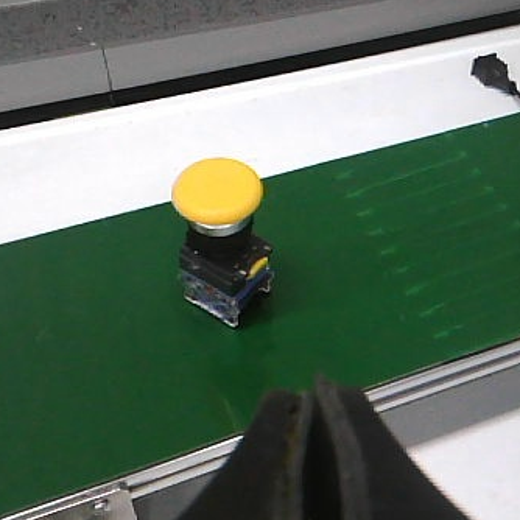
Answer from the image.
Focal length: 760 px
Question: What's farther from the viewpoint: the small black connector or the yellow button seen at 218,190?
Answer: small black connector

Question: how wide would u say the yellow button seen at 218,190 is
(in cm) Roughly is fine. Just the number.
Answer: 4

